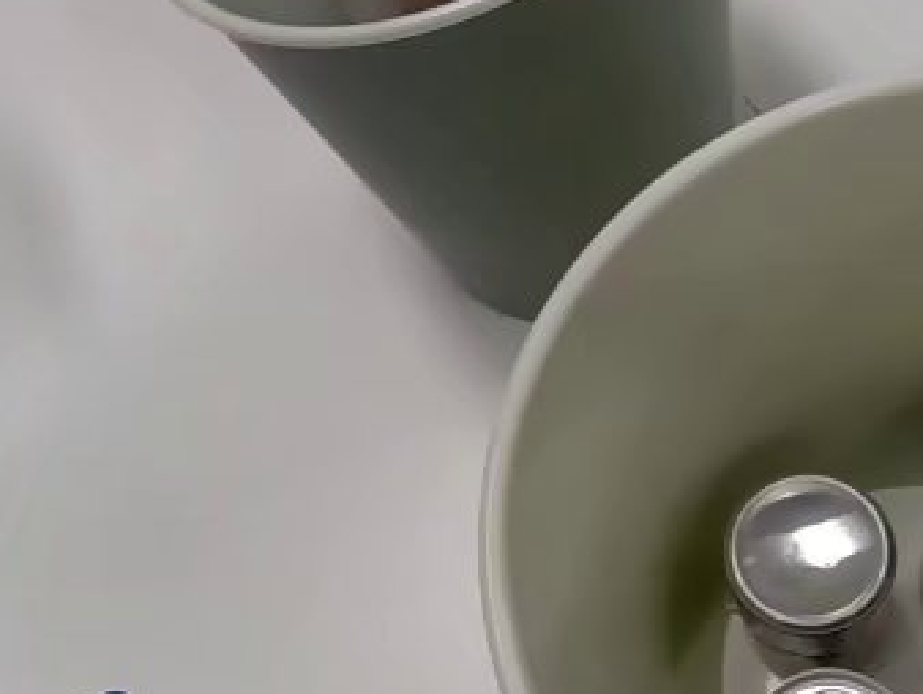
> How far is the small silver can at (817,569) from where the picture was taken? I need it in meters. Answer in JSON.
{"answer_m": 0.352}
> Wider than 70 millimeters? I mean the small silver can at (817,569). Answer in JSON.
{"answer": false}
